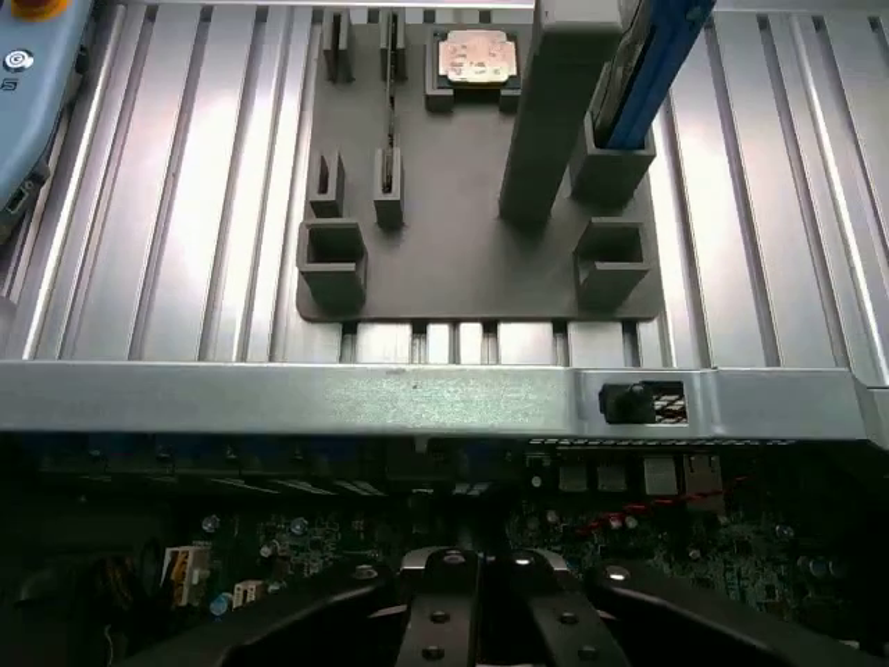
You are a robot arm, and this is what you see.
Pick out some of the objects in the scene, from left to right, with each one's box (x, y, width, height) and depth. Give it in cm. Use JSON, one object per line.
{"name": "blue plastic part", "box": [0, 0, 92, 208], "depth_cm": 32.3}
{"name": "blue plastic part", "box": [88, 434, 50, 23], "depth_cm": 15.6}
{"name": "green circuit board", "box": [193, 496, 661, 142], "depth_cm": 25.2}
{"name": "blue plastic part", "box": [303, 438, 58, 23], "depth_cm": 15.3}
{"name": "metal computer chip", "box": [439, 29, 78, 57], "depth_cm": 35.3}
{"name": "black rocker switch", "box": [599, 384, 57, 40], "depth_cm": 12.5}
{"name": "blue plastic part", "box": [606, 0, 109, 150], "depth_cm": 22.9}

